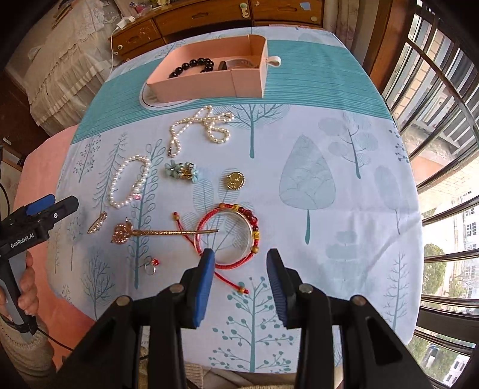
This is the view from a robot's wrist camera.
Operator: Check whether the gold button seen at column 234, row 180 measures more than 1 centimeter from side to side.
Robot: Yep
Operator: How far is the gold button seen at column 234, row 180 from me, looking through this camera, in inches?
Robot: I'd say 7.2 inches.
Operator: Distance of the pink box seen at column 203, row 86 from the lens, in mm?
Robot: Its depth is about 208 millimeters.
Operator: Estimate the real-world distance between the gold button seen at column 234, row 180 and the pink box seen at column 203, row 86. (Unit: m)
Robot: About 0.147 meters, straight-line.
